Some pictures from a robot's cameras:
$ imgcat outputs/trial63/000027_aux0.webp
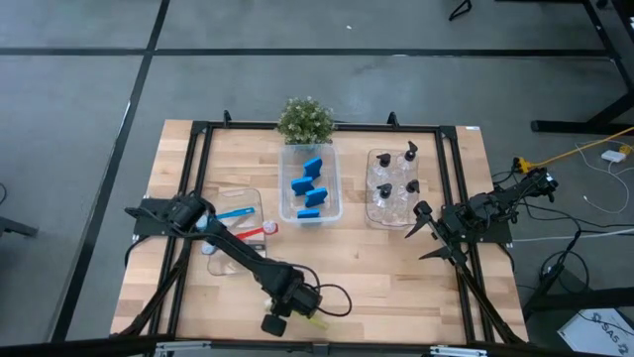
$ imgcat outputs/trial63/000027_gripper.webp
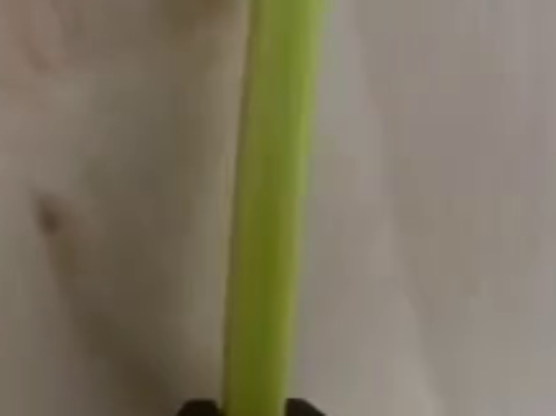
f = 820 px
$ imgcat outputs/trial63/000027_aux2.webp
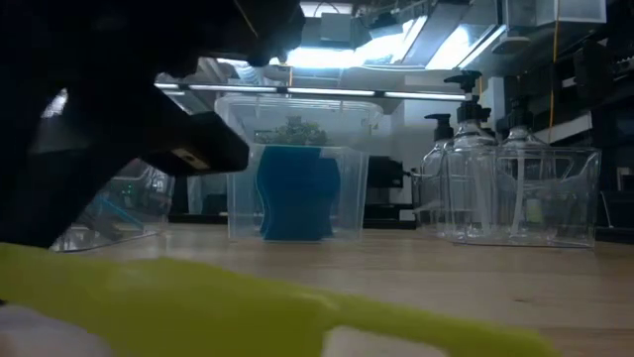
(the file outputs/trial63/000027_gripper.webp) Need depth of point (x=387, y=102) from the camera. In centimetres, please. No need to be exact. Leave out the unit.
11
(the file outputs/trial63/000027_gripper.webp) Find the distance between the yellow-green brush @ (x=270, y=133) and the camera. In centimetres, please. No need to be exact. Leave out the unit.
10
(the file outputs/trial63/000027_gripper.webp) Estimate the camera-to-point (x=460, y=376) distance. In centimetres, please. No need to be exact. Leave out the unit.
13
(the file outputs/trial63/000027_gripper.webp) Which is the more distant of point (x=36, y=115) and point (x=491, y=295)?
point (x=491, y=295)
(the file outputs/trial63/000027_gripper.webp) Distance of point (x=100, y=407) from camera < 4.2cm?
No
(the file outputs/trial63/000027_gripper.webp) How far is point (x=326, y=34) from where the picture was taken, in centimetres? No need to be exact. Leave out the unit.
11
